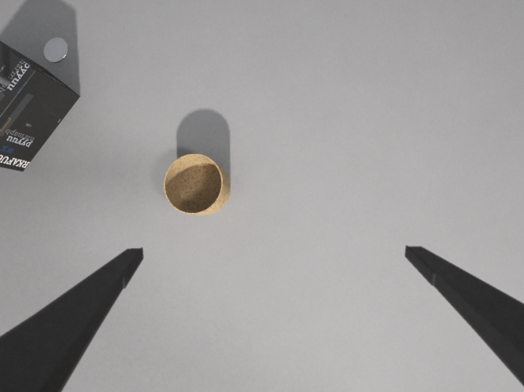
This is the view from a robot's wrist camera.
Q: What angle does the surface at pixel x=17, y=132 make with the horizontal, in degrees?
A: 90 deg
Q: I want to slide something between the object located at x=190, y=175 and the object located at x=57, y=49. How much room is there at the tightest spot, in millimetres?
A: 164 mm
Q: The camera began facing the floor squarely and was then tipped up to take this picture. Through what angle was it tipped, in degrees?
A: 9 deg
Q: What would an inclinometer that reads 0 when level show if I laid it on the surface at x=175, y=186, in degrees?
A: 87 deg
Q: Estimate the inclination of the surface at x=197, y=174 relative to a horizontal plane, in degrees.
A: 0 deg
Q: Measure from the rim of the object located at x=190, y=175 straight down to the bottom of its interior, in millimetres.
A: 31 mm
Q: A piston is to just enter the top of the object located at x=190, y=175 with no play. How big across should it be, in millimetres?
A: 45 mm
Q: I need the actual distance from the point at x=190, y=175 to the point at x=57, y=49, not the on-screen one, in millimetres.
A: 182 mm
